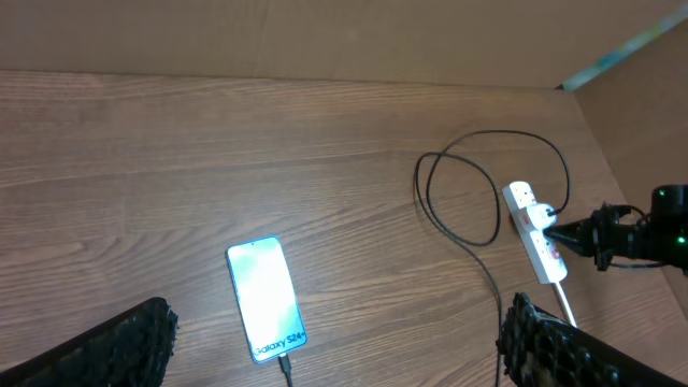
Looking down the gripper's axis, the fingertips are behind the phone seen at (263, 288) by 0.31m.
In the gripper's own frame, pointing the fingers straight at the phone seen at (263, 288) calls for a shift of 0.11m to the left and 0.26m down.
